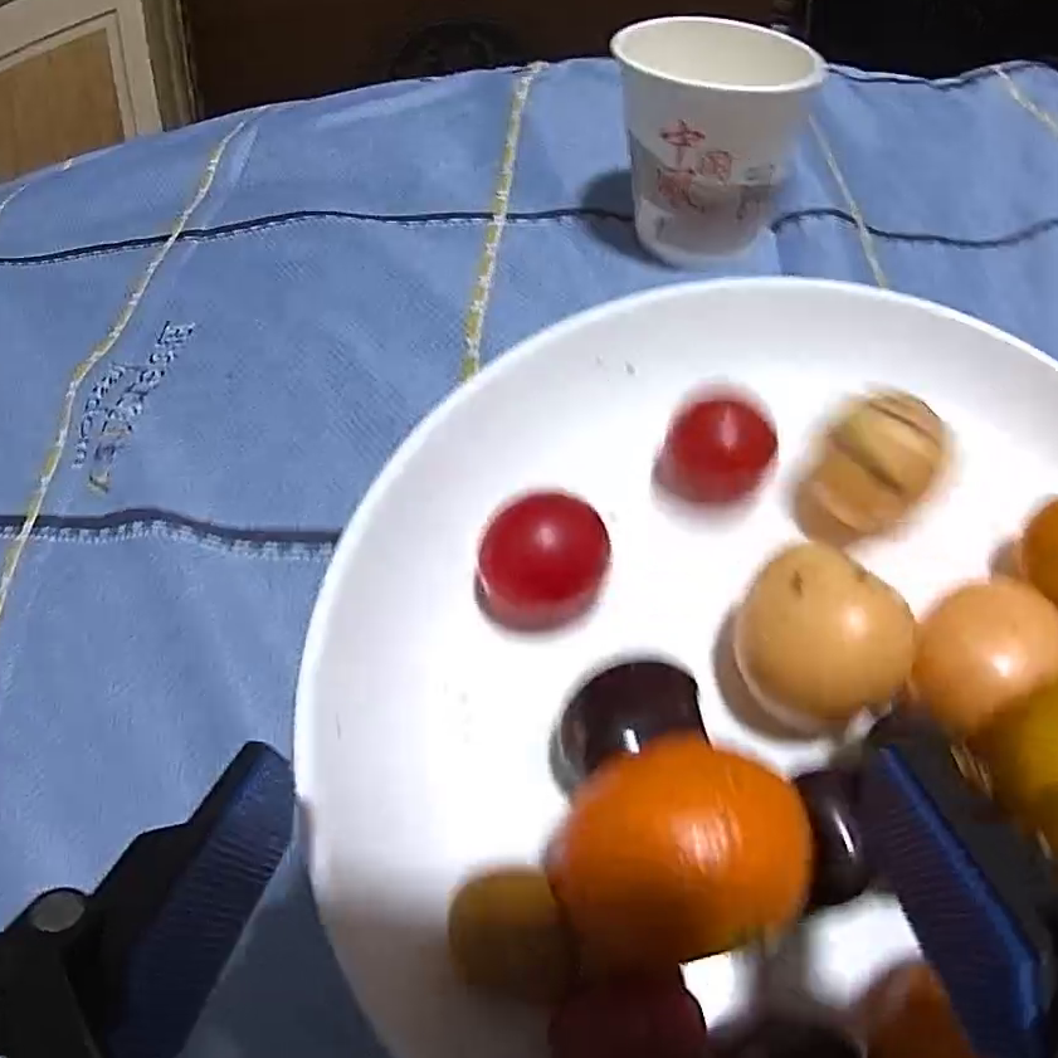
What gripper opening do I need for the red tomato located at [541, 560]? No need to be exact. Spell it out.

Three centimetres

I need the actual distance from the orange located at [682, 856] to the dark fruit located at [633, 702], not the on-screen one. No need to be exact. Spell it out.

Five centimetres

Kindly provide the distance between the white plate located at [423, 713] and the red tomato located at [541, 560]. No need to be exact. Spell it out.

Five centimetres

